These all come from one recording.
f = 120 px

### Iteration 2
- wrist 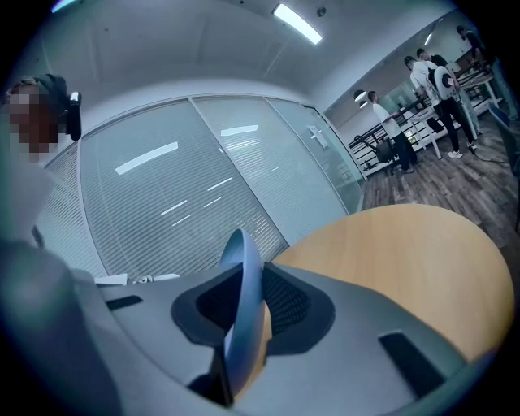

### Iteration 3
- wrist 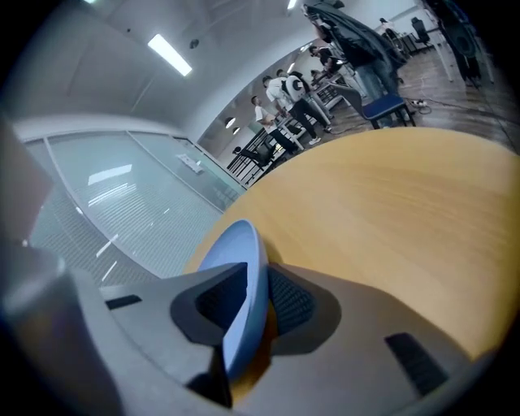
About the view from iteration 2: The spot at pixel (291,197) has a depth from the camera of 110cm.
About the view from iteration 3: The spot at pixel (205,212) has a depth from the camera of 135cm.
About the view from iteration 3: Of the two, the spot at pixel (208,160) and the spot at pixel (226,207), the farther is the spot at pixel (208,160).
